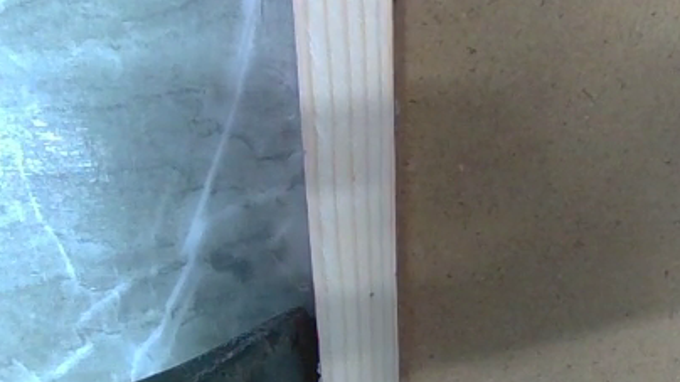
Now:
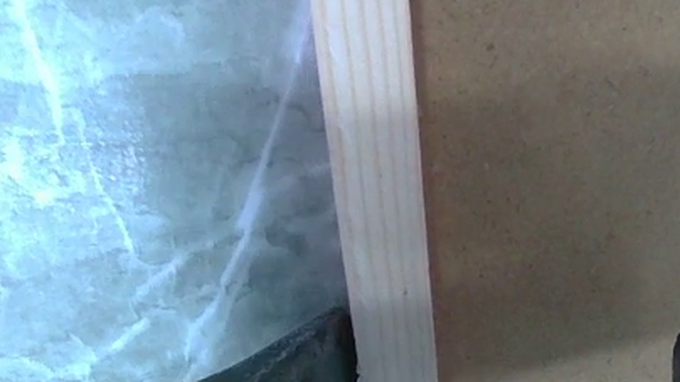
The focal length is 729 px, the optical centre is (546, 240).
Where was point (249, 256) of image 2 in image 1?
[195, 282]
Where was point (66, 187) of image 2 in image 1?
[5, 216]
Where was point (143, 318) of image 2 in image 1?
[88, 343]
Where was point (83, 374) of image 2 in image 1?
out of view
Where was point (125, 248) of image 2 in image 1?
[67, 275]
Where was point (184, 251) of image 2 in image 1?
[127, 277]
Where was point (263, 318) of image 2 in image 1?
[208, 341]
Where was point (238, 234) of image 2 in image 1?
[182, 261]
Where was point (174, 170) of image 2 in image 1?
[115, 199]
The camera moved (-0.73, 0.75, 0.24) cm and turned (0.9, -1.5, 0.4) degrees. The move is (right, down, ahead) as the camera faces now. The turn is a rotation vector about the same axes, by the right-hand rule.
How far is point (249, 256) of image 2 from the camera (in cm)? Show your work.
Match in image 1: (195, 282)
Lens distortion: small
Without the rotation = (195, 282) rotated by (-0.9, 1.5, -0.4) degrees = (218, 295)
Disparity in y = 295 - 256 = 39 px
Pixels from centre = 295 - 240 = 55 px
Depth = (focal length * move down - pixels from centre * move ahead) / disparity = (729 * 0.75 - 55 * 0.24) / 39 = (546.75 - 13.2) / 39 = 533.55 / 39 = 13.7 cm
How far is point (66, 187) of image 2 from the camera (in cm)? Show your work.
Match in image 1: (5, 216)
Lens distortion: too large to triangulate
Depth ≈ 12.4 cm
